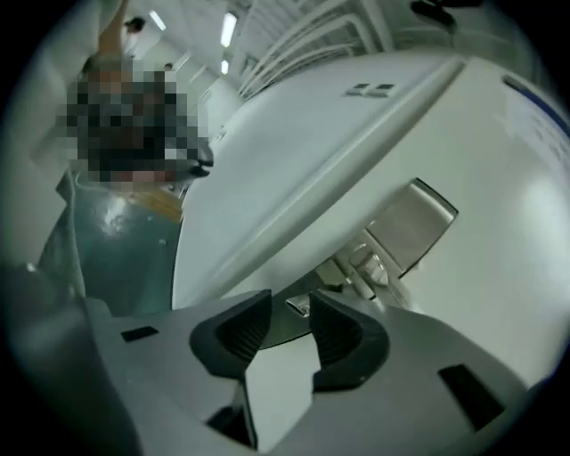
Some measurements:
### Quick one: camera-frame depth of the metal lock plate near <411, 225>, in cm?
12.6cm

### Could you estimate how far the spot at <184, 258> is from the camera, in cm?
65.6cm

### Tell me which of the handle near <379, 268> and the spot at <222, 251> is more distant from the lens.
The spot at <222, 251>

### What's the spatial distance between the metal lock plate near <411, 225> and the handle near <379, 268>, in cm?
6.4cm

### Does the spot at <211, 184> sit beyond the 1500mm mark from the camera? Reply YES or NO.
NO

